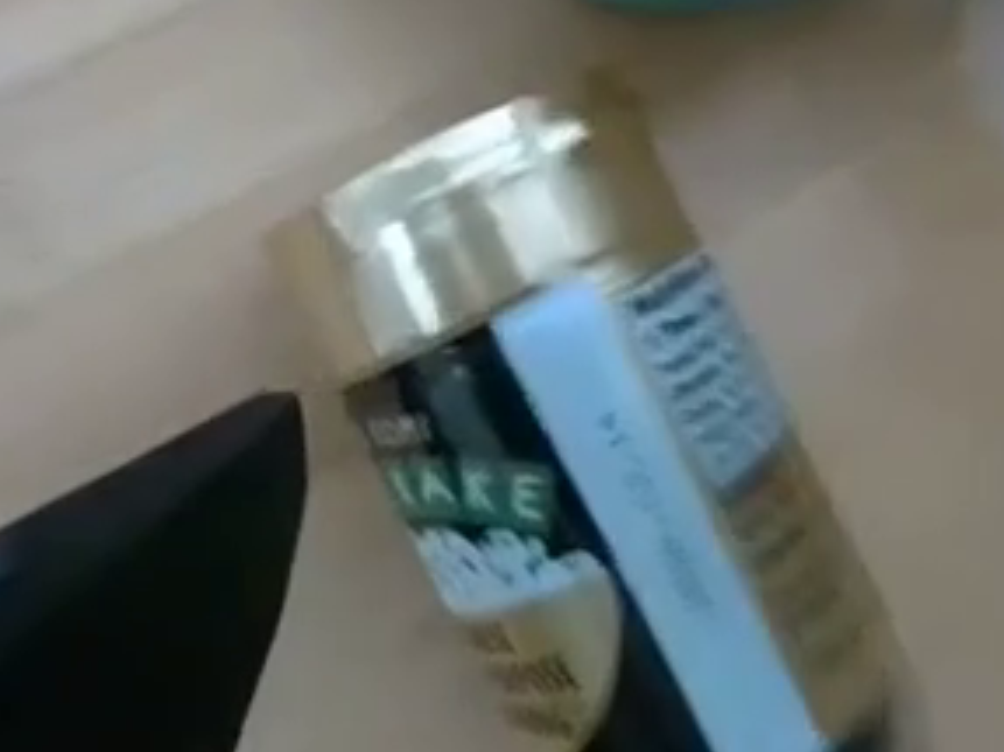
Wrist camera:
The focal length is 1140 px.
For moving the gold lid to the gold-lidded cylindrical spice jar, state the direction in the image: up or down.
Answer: down
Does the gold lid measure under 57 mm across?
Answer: yes
